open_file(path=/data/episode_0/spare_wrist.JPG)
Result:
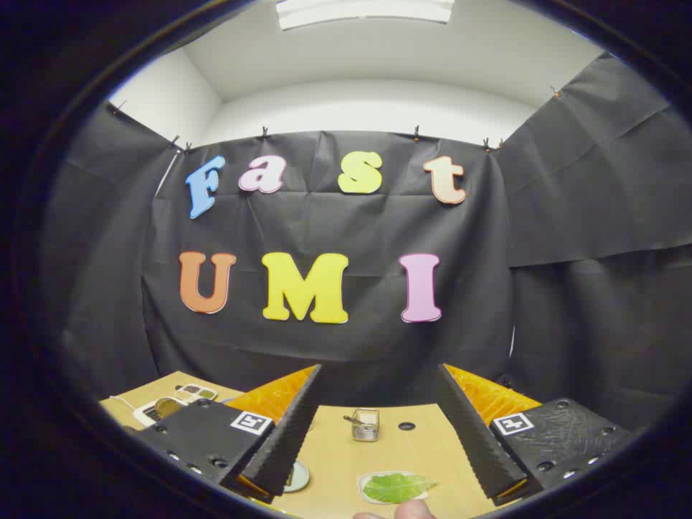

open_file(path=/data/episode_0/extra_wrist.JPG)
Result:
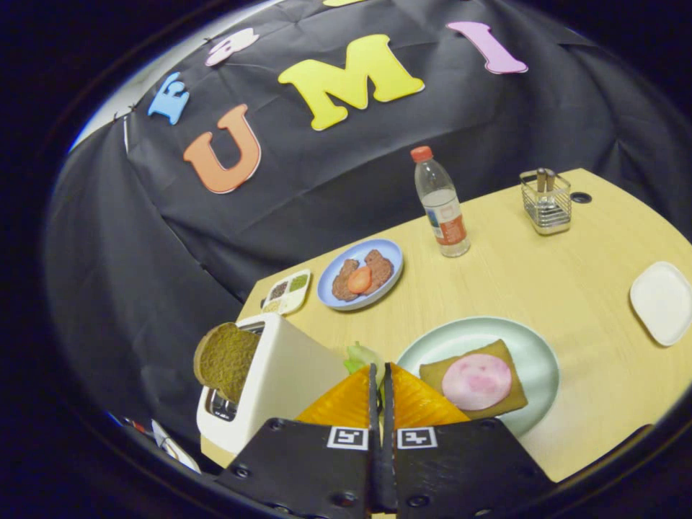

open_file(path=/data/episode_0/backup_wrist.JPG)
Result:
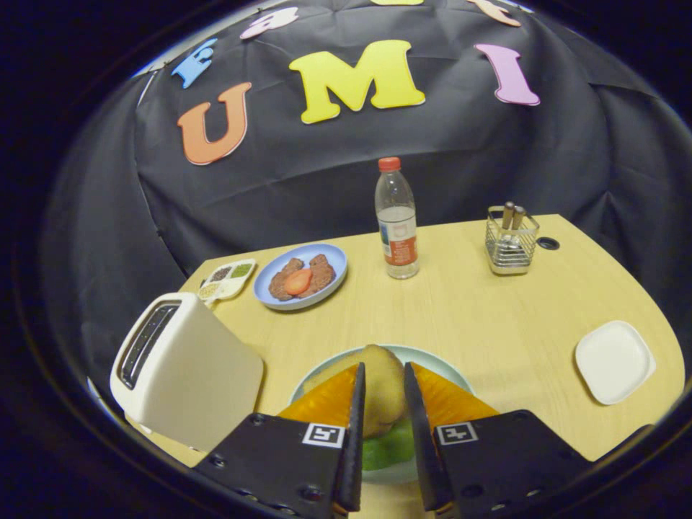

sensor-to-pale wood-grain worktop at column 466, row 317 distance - 11.5 inches.
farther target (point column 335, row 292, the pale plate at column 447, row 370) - Point column 335, row 292.
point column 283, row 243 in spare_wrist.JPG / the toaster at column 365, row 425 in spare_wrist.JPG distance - 32.1 inches.
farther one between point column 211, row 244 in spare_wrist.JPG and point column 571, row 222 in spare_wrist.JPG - Point column 211, row 244 in spare_wrist.JPG.
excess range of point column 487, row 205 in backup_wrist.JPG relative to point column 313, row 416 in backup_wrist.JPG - 21.2 inches.
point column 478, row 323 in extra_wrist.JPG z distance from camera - 10.3 inches.
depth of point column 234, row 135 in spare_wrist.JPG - 42.2 inches.
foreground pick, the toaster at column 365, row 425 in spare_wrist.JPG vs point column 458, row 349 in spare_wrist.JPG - The toaster at column 365, row 425 in spare_wrist.JPG.
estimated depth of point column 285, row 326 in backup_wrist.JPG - 14.7 inches.
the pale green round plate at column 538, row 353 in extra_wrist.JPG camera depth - 7.2 inches.
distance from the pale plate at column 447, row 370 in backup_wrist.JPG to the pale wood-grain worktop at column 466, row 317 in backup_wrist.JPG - 4.4 inches.
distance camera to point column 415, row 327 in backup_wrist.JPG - 12.0 inches.
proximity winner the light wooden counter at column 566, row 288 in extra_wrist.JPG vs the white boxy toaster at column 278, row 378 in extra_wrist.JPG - The white boxy toaster.
